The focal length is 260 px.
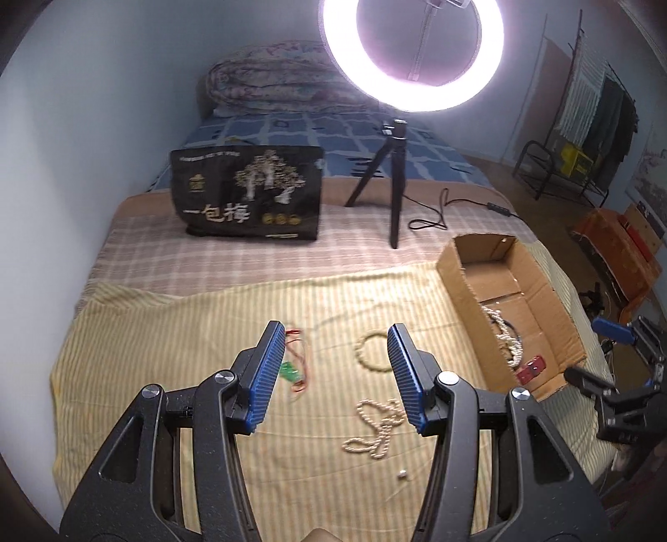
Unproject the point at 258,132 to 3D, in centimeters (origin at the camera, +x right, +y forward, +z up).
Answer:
(-24.5, 73.2, 42.3)

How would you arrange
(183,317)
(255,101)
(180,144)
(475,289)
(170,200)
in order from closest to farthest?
(183,317)
(475,289)
(170,200)
(180,144)
(255,101)

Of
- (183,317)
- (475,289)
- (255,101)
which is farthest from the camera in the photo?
(255,101)

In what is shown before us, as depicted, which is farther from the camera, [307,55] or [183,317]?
[307,55]

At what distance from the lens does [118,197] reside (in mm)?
382

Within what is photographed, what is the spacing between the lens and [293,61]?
2.404 feet

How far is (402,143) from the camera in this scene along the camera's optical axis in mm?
337

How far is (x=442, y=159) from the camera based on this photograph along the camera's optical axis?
74.9 centimetres

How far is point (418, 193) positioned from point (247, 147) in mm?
378

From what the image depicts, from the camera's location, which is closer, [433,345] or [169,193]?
[433,345]

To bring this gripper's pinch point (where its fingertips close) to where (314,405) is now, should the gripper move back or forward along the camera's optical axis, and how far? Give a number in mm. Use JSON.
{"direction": "forward", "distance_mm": 106}

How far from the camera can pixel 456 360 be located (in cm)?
27.9

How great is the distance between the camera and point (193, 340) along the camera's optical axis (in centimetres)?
26.2

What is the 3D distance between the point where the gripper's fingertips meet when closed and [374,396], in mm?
165

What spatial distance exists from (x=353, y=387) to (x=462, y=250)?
0.26 m

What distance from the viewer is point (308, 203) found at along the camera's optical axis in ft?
1.15

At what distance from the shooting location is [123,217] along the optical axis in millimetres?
378

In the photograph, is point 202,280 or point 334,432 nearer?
point 334,432

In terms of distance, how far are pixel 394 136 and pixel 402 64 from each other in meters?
0.11

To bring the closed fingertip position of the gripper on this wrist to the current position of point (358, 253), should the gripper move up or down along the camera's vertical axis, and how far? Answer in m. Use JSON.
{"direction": "up", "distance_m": 0.050}

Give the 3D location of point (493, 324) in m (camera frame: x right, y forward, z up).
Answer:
(0.232, 0.315, -0.089)

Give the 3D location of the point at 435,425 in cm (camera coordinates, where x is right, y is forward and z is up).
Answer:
(3.1, 6.2, -4.9)

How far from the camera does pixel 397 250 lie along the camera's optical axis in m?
0.41

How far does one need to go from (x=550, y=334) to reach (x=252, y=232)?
19.74 inches

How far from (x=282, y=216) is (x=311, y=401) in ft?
0.81

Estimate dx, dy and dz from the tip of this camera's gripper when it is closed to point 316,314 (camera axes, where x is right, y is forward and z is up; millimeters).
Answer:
(-21, 178, -27)

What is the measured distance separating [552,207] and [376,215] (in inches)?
73.69
